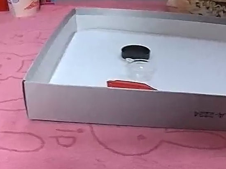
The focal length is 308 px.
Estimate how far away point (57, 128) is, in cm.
23.5
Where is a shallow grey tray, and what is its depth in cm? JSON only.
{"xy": [191, 115], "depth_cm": 23.2}
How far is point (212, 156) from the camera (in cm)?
21.7
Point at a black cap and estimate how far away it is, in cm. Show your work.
Position in the image: (136, 52)
Opposite edges: (121, 51), (149, 53)
Size in pixels = sqrt((149 - 121)**2 + (53 - 51)**2) = 28 px
True size ~ 3.3 cm
Distance from the camera = focal length * true size / size in pixels = 308 * 3.3 / 28 = 36.3 cm
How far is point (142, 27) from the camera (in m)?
0.420
